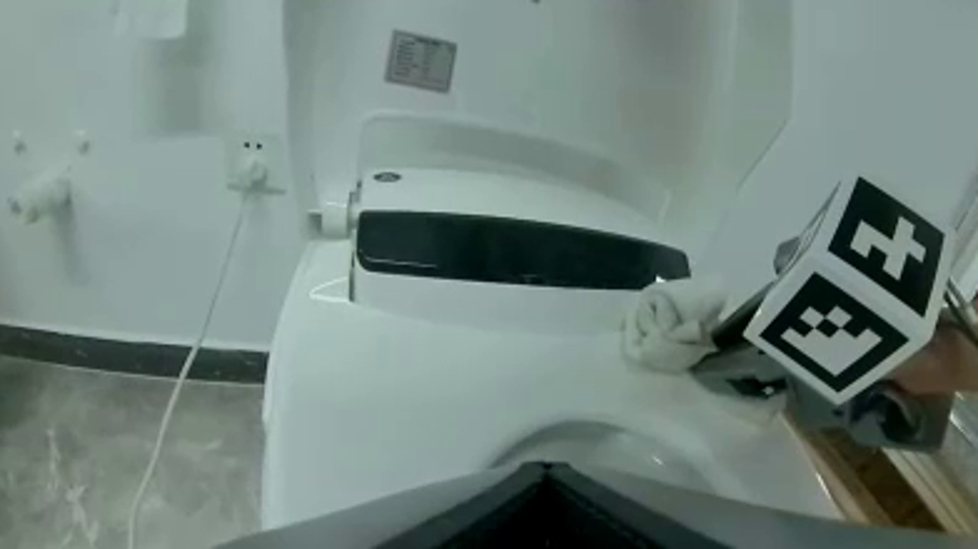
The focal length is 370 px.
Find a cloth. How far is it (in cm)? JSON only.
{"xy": [672, 318], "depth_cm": 28.9}
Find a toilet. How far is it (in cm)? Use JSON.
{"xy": [527, 145], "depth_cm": 31.4}
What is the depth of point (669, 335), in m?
0.28
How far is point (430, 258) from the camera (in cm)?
23.9
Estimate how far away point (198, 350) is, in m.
0.54
